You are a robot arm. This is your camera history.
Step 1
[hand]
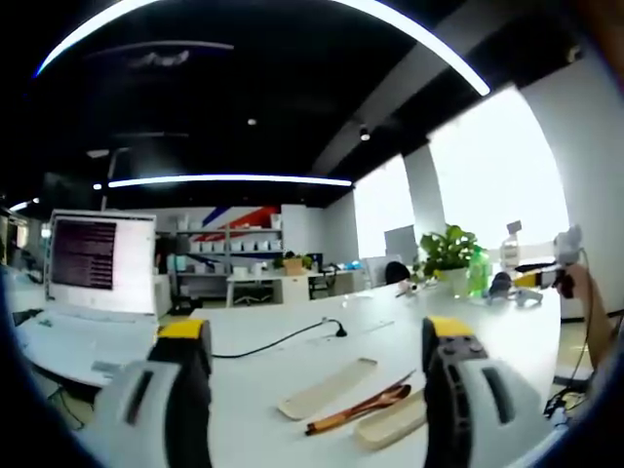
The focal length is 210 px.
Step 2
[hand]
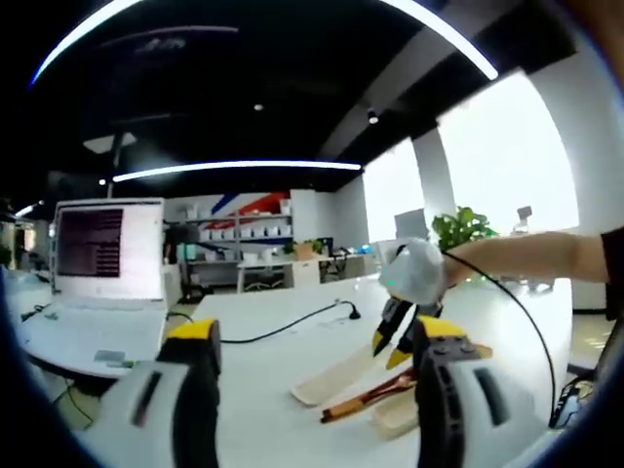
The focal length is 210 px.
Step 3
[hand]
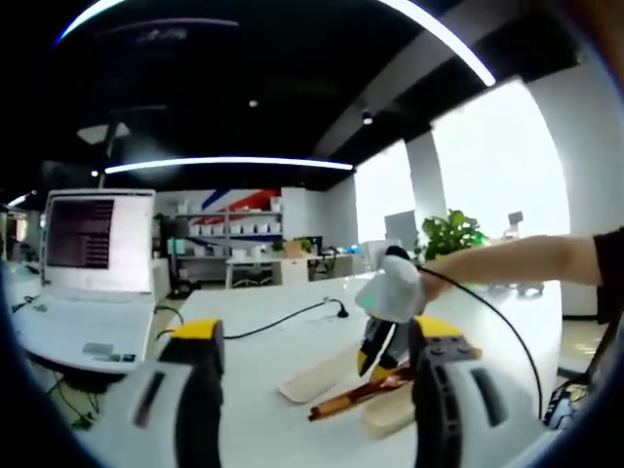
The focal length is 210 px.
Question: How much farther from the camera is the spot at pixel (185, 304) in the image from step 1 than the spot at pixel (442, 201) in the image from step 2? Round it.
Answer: 59 centimetres.

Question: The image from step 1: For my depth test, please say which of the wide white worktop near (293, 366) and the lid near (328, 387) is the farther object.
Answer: The wide white worktop.

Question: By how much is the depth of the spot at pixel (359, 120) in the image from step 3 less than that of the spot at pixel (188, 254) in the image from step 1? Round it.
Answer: 164 centimetres.

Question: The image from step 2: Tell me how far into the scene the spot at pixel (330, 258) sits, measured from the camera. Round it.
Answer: Roughly 310 centimetres.

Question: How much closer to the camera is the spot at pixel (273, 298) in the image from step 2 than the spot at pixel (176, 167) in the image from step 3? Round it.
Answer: 291 centimetres.

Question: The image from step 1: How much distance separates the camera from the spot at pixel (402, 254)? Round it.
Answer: Roughly 289 centimetres.

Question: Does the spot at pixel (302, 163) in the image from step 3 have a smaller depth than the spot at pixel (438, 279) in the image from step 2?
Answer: No.

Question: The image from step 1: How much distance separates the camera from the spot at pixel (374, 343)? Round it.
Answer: Roughly 48 centimetres.

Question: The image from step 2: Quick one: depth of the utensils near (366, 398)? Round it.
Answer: Roughly 22 centimetres.

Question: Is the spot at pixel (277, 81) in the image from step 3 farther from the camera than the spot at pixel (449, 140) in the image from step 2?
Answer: No.

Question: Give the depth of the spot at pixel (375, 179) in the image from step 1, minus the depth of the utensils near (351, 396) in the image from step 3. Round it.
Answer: 383 centimetres.

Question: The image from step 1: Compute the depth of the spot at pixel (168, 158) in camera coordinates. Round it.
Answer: Roughly 284 centimetres.

